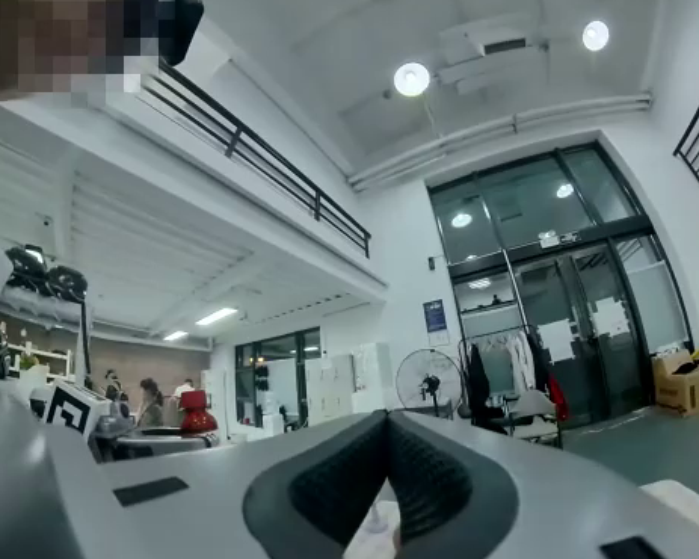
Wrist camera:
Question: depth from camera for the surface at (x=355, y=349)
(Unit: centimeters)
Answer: 341.3 centimeters

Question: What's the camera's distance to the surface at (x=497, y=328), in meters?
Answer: 2.933 meters

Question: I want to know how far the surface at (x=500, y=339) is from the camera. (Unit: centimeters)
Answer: 262.6 centimeters

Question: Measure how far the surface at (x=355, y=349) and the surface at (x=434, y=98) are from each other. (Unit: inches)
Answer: 195.1 inches

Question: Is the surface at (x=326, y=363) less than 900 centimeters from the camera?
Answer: yes

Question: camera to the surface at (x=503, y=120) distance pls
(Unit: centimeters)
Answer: 307.1 centimeters

